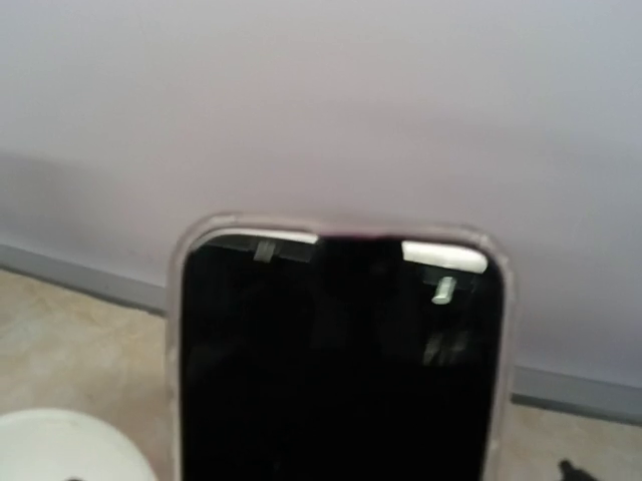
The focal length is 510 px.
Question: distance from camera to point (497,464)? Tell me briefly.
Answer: Close to 23.7 centimeters.

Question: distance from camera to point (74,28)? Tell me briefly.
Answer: Close to 24.8 centimeters.

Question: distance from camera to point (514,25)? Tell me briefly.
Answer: Close to 19.2 centimeters.

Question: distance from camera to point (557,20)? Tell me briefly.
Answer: Close to 18.5 centimeters.

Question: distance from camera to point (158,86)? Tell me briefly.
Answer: Close to 25.7 centimeters.

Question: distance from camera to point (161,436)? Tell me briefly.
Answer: Close to 25.5 centimeters.

